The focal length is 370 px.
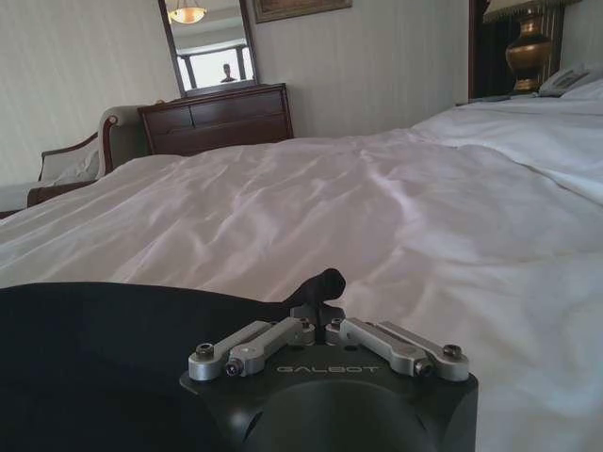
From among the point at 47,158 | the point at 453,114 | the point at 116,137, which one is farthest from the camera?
the point at 47,158

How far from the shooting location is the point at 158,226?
612 mm

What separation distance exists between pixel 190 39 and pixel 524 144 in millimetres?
3098

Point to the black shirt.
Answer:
(105, 349)

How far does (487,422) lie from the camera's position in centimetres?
20.6

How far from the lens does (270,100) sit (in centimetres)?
279.8

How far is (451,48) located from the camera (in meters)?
3.080

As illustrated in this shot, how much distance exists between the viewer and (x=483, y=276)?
0.336m

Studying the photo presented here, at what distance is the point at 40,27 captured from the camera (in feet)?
10.062

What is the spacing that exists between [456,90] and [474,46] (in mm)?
365

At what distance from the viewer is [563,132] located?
0.603 meters

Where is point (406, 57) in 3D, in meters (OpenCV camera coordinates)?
(0.928, -1.463, 3.119)

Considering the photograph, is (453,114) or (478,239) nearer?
(478,239)

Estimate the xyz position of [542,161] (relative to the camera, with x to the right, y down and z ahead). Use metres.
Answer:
(0.387, -0.108, 0.579)

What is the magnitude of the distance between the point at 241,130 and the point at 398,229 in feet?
8.465

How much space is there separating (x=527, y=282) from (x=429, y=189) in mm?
292

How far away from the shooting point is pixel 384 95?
3228 mm

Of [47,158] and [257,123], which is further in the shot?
[47,158]
